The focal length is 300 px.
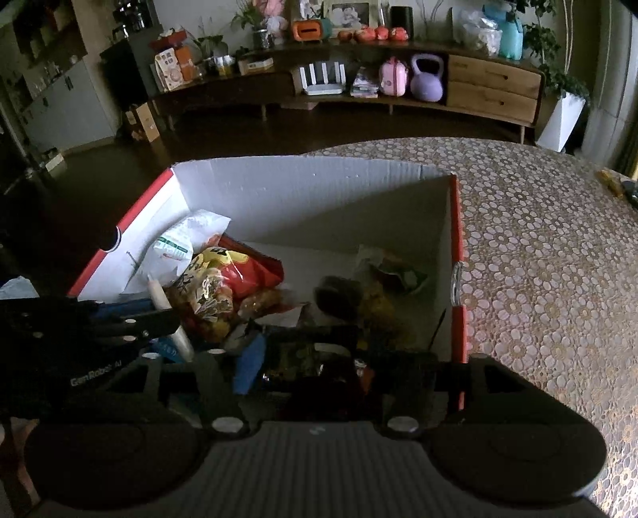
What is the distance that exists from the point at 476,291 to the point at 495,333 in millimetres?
48

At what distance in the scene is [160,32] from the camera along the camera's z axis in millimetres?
1522

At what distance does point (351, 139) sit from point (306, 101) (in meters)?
0.42

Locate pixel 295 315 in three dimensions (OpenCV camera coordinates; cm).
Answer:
(-1.5, 3.7, 22.1)

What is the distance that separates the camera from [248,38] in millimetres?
1519

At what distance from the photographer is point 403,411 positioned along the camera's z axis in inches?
2.38

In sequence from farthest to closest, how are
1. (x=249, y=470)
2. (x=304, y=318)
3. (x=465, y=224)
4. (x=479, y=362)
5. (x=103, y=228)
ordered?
(x=103, y=228), (x=465, y=224), (x=304, y=318), (x=479, y=362), (x=249, y=470)

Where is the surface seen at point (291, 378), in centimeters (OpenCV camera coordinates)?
(-1.4, 6.3, 15.9)

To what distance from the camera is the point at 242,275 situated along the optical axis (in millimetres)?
248

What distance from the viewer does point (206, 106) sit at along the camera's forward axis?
1760mm

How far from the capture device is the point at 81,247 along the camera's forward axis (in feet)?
4.19

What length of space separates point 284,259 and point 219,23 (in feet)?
7.04

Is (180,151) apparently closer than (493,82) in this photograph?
No

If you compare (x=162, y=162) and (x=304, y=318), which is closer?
(x=304, y=318)

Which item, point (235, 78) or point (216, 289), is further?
point (235, 78)

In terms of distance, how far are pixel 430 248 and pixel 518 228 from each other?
148 mm

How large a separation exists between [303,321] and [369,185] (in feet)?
0.41

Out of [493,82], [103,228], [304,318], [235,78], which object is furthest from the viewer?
[235,78]

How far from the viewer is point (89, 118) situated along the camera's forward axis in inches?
79.52

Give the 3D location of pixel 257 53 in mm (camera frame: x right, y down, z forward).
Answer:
(-338, -1248, 1403)

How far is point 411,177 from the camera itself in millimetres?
223

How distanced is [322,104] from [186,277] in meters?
1.86

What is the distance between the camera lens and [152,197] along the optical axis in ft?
0.85
